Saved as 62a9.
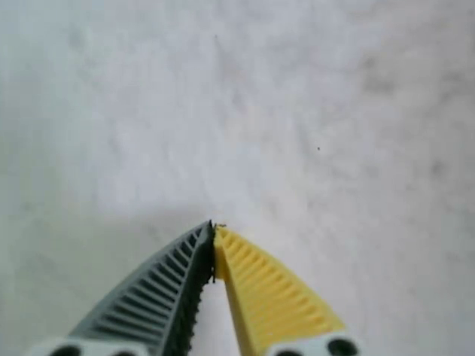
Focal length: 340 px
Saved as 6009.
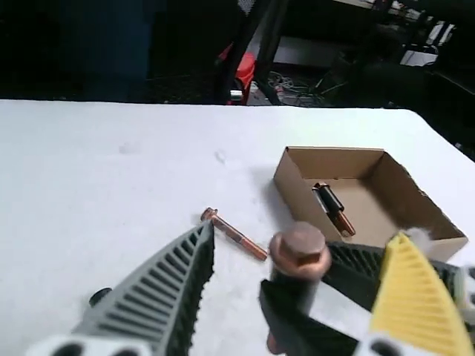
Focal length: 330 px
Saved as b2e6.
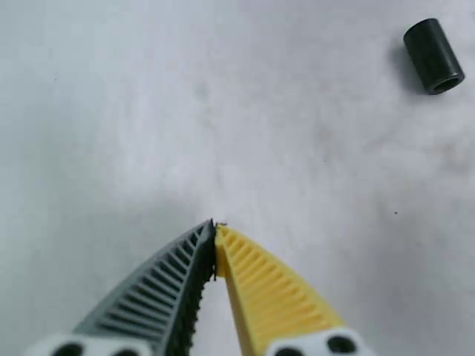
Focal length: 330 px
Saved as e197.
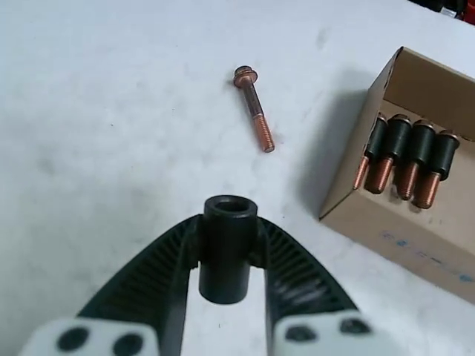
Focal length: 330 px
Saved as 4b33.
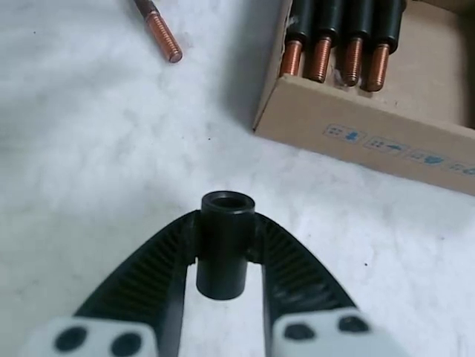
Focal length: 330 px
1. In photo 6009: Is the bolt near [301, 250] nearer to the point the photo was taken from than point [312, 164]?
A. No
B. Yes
B
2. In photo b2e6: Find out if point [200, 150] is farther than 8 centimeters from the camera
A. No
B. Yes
B
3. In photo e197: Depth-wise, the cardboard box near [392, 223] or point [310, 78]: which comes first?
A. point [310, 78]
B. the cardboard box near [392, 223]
B
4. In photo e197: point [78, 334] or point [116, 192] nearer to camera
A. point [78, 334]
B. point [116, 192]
A
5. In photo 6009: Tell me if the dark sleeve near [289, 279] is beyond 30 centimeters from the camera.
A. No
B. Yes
A
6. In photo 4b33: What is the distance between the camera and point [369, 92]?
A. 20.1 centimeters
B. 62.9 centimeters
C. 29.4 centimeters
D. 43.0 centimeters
A
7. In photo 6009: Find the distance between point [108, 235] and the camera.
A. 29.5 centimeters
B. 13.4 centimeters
A
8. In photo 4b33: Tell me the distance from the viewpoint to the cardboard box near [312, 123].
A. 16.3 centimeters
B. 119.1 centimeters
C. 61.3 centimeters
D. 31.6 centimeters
A
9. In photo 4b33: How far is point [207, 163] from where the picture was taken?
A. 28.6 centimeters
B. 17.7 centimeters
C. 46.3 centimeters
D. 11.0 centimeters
B
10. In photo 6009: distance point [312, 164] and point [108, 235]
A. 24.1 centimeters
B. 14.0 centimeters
A
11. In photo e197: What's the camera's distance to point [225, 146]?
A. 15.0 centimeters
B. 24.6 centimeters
B
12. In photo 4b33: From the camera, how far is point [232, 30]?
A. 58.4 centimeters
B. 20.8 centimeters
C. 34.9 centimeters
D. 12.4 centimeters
B
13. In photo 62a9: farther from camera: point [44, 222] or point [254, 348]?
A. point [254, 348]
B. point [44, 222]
B
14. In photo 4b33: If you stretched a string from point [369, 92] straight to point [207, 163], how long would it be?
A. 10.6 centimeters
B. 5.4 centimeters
A
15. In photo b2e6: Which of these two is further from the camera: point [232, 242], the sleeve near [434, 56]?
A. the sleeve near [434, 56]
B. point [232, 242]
A
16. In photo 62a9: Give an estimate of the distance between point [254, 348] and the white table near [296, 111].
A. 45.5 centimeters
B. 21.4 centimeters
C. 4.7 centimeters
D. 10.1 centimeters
D
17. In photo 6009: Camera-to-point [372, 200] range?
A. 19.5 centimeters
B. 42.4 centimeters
B
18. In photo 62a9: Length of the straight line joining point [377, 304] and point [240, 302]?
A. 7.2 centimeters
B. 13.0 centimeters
A
